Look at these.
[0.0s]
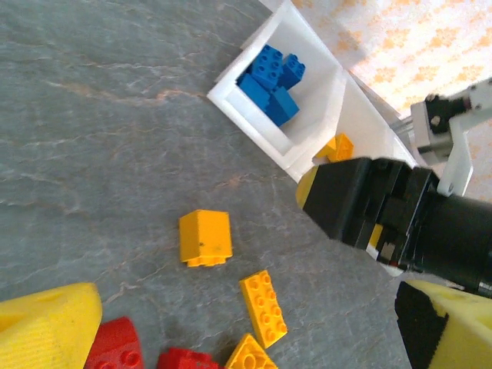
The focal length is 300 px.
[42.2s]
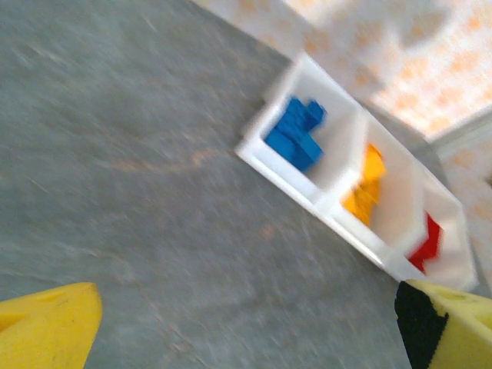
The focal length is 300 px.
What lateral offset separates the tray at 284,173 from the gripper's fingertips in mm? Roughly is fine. right 43 millimeters
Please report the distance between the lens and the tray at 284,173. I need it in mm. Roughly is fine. 340 millimeters
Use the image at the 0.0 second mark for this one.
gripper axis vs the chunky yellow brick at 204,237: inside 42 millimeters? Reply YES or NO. NO
